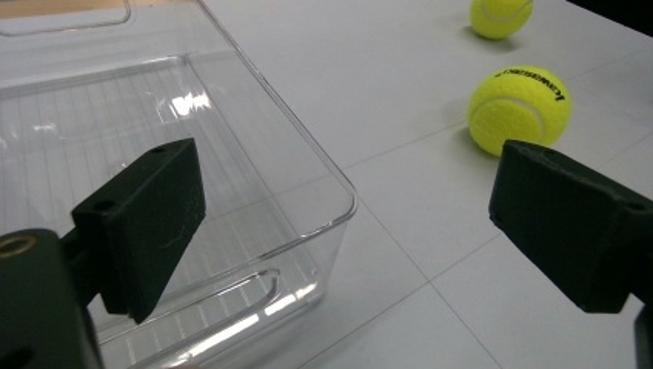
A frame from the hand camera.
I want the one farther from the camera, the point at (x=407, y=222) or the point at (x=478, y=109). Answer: point at (x=478, y=109)
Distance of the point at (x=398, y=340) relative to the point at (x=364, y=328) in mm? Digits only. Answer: 16
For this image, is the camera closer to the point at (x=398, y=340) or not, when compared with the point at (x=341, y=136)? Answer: yes
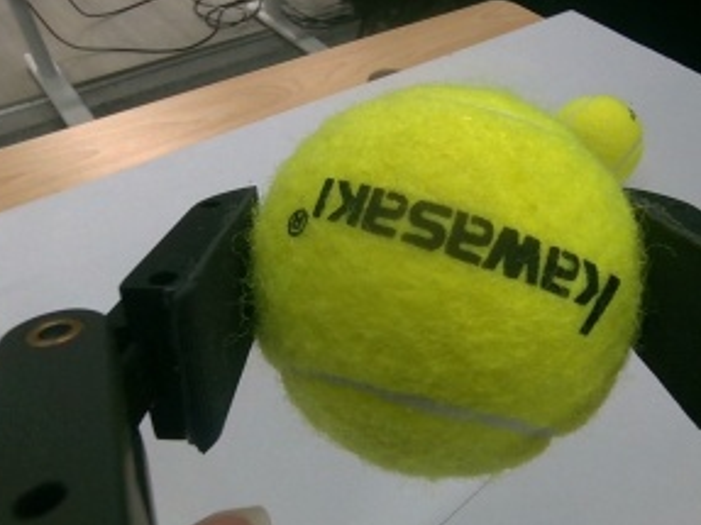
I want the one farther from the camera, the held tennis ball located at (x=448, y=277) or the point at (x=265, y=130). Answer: point at (x=265, y=130)
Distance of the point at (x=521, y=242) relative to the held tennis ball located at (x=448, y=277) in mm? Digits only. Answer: 12
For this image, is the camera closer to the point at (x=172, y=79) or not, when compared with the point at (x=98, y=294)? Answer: no
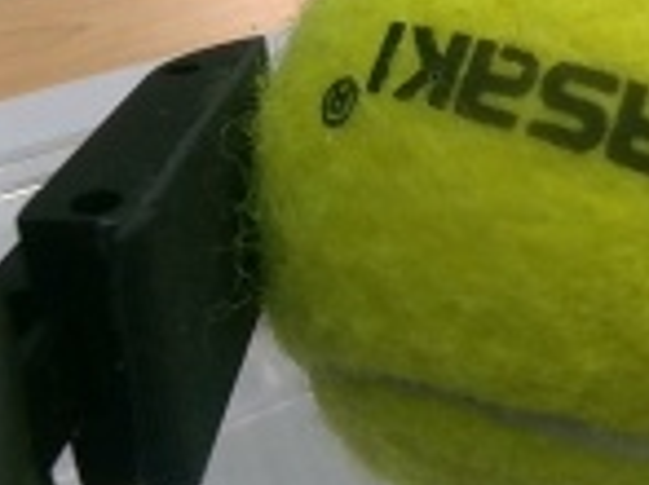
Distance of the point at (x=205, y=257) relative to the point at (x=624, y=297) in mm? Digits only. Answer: 38
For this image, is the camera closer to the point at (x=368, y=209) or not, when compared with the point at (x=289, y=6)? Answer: yes
